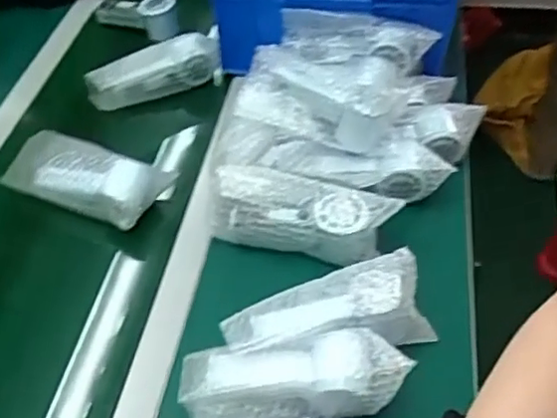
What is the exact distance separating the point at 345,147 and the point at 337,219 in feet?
0.38

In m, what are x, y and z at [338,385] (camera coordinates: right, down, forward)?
(0.052, 0.155, 0.556)

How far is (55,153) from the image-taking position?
788mm

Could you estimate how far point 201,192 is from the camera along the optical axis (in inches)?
28.06

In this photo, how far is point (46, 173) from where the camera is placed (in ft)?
2.55

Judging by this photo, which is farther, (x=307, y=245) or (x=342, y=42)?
(x=342, y=42)

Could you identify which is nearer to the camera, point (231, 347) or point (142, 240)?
point (231, 347)

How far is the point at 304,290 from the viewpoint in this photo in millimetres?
620

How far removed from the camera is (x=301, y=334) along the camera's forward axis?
0.59 metres

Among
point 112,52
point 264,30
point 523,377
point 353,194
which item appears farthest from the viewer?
point 112,52

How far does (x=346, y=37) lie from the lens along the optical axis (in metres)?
0.82

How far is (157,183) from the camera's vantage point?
0.77 meters

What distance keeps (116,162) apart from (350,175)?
0.28 meters

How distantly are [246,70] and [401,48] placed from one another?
0.840 feet

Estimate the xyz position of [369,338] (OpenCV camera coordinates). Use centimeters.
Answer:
(8.2, 11.8, 57.5)

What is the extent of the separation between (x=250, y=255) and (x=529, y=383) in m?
0.38

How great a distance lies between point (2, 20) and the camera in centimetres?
106.7

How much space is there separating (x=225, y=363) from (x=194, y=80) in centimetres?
48.8

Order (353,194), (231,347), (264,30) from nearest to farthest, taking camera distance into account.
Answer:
(231,347) < (353,194) < (264,30)

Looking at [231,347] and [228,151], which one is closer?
[231,347]

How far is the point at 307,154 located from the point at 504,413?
42.4 cm

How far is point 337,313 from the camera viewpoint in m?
0.60

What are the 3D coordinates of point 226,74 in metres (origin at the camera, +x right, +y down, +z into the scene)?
(-0.081, -0.208, 0.946)
